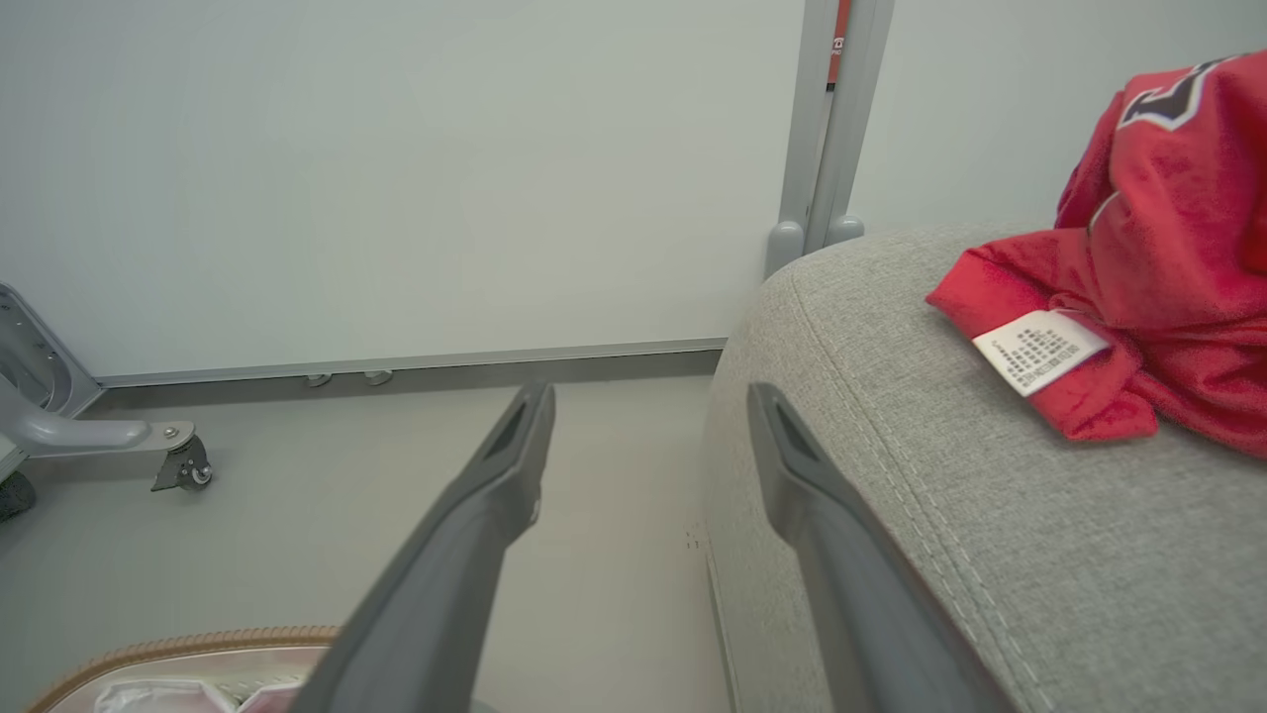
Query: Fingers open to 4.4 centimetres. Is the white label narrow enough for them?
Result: Yes.
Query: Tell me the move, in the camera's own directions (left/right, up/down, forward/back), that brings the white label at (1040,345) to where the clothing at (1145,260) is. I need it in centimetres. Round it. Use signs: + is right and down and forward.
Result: 1, -2, -3
